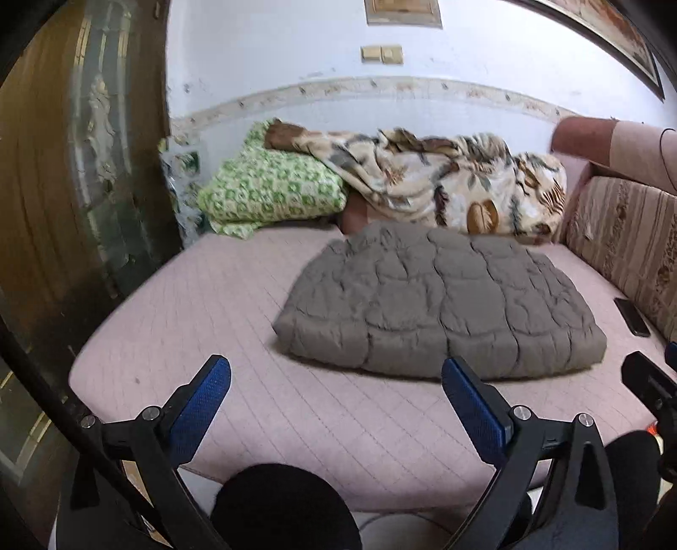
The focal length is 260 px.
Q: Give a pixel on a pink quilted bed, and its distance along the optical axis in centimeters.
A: (190, 305), 51 centimetres
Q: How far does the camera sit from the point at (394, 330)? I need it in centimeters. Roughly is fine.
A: 31
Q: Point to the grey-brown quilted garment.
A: (440, 305)
